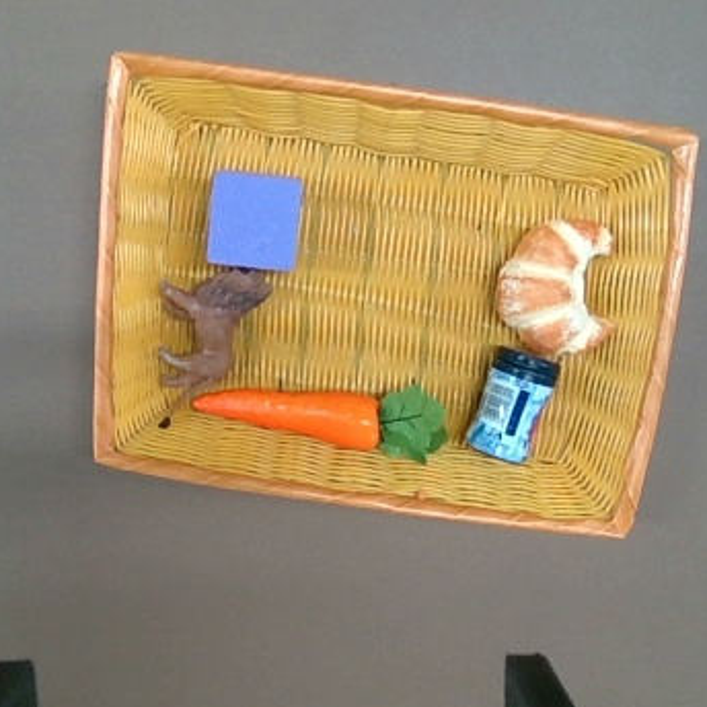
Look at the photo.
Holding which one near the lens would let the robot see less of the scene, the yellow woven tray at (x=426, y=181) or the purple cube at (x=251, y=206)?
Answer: the yellow woven tray
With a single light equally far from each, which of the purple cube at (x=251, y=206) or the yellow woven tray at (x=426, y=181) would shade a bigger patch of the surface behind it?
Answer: the yellow woven tray
